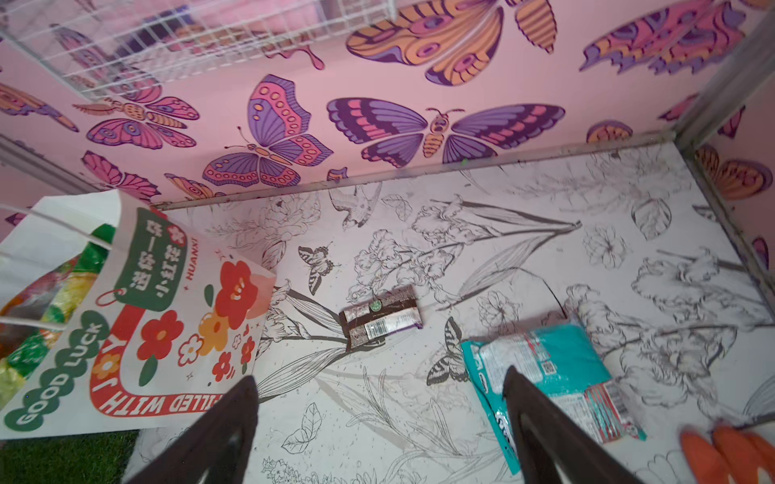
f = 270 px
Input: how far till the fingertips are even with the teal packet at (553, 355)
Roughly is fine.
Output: About 162 mm along the axis.
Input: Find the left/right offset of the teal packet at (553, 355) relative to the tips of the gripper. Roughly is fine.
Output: It comes to 205 mm right.
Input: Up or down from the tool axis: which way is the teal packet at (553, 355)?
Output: It's down.
